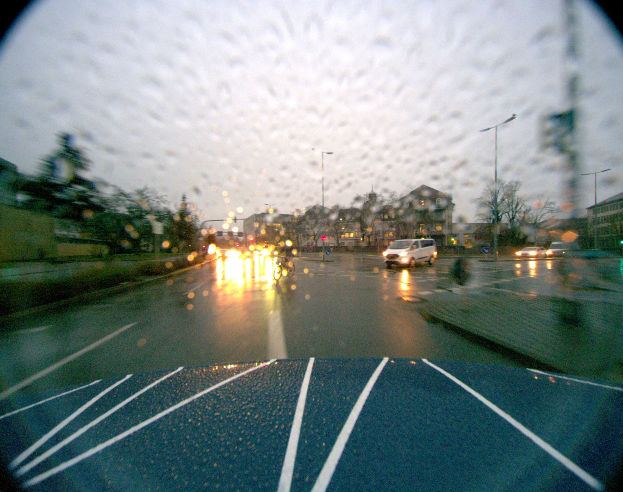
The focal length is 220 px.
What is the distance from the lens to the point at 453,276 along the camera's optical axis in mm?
4438

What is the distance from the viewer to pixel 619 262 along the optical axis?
11.8 feet

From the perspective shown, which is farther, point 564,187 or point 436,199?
point 436,199

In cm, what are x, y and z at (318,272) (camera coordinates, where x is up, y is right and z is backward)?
(-156, 35, -1411)

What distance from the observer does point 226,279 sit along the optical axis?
1185 centimetres

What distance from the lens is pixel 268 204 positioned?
177 feet

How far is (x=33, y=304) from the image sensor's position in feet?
19.1

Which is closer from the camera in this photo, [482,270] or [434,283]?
[434,283]

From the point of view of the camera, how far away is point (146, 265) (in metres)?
13.5

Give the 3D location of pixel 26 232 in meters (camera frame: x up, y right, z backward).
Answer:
(1.80, -31.98, -24.43)

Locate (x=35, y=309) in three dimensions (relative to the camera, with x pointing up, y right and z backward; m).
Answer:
(-1.68, -7.69, -6.08)

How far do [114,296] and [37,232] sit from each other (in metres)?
30.6

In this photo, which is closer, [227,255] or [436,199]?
[227,255]

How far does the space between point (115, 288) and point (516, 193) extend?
99.4 metres

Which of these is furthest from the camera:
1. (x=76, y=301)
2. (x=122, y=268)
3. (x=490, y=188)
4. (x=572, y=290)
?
(x=490, y=188)

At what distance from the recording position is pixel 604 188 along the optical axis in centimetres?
354

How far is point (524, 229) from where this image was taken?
5912cm

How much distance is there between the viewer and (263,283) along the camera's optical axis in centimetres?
1047

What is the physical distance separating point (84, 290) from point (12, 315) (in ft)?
9.56

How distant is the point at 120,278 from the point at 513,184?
100060mm

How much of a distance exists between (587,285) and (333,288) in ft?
21.1

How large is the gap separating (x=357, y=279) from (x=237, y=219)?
23246 mm

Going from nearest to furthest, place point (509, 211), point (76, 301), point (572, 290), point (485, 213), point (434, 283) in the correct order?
point (572, 290) → point (76, 301) → point (434, 283) → point (509, 211) → point (485, 213)
